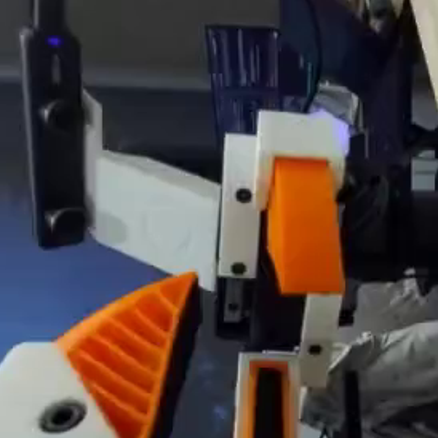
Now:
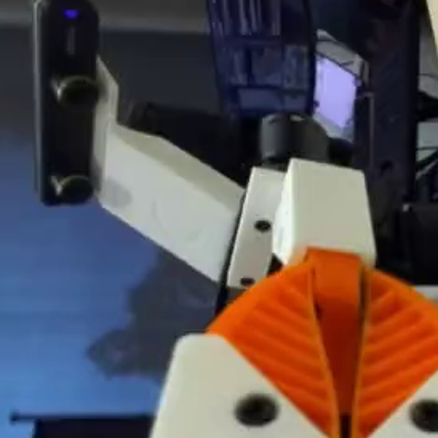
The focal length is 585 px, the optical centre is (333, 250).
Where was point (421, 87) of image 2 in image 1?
[413, 120]
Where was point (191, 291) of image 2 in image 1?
hidden
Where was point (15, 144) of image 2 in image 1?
[16, 193]
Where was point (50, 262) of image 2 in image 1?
[45, 309]
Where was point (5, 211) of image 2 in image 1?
[3, 259]
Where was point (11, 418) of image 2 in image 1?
out of view
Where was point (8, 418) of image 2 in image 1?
out of view
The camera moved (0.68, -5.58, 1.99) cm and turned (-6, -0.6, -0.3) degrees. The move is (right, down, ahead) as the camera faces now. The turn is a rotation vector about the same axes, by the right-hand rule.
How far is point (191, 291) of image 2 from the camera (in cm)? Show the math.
Match in image 1: hidden, so can't triangulate
Depth ≈ 203.1 cm
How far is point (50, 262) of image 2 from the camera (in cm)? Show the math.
Match in image 1: (45, 309)
Lens distortion: small
Without the rotation = (45, 309) rotated by (6, 0.6, 0.3) degrees = (54, 246)
Parallax in y = 246 - 262 = -16 px
Pixels from centre = 246 - 250 = -4 px
Depth = (focal length · move down - pixels from centre · move ahead) / parallax = (585 · (-5.58) - (-4) · 1.99) / (-16) = (-3264.3 - (-7.96)) / (-16) = -3256.34 / (-16) = 203.5 cm
